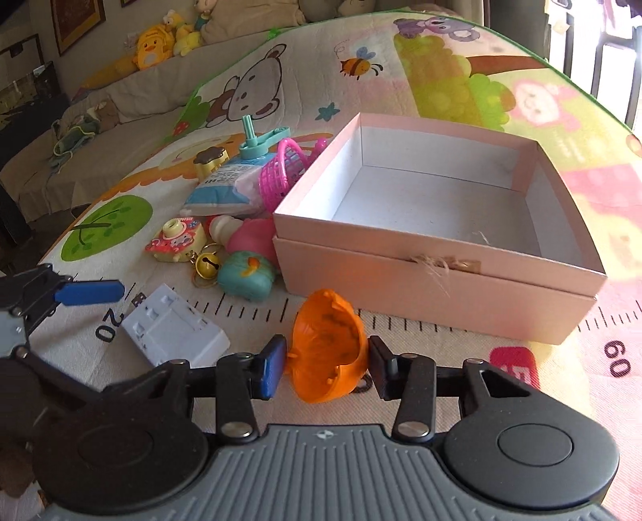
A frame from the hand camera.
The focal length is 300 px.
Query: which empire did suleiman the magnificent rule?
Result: the ottoman empire
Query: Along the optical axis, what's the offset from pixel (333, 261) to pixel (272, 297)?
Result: Pixel (272, 297) is more remote from the camera than pixel (333, 261) by 3.5 centimeters.
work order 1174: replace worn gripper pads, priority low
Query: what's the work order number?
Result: 1174
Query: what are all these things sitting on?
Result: they're on a colorful kids' play mat with cartoon pictures.
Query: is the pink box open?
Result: yes, it's open
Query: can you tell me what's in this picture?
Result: a dark gripper is around an orange plastic half-shell, with an open pink box, a white plastic block and a pile of small colorful toys nearby.
